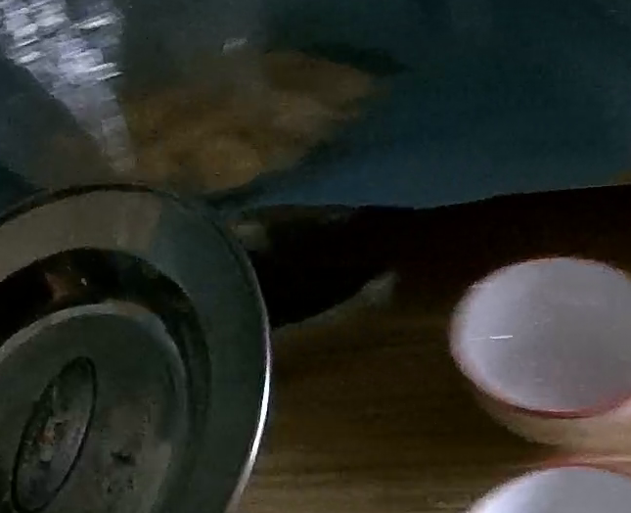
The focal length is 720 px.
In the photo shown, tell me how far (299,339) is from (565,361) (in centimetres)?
12.5

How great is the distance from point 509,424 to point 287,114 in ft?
0.524

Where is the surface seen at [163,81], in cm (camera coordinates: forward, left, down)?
(28.7, 6.0, -7.3)

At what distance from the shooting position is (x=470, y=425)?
0.266 metres

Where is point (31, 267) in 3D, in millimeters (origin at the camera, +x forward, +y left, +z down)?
(173, 72, 2)

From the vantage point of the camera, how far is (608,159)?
0.272 metres

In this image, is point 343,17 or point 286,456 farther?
point 343,17

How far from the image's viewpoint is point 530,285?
28.1cm

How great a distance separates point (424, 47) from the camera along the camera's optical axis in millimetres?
341

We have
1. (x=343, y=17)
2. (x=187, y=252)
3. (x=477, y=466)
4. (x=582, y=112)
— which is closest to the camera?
(x=187, y=252)

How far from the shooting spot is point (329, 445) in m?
0.275

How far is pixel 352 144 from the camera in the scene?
319 mm

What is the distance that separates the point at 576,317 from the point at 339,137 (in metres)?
0.130

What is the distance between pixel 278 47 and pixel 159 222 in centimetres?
16.8

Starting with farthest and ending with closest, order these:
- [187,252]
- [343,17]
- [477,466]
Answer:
1. [343,17]
2. [477,466]
3. [187,252]

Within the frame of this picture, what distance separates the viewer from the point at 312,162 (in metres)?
0.315

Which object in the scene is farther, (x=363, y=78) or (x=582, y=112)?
(x=363, y=78)

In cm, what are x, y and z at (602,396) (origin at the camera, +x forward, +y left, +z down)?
(22.8, -9.9, 4.4)

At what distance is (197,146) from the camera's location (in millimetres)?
308

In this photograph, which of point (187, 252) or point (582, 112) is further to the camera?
point (582, 112)

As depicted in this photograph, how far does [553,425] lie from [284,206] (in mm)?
159

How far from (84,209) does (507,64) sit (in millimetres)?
216

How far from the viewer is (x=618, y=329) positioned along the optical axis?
0.840 feet
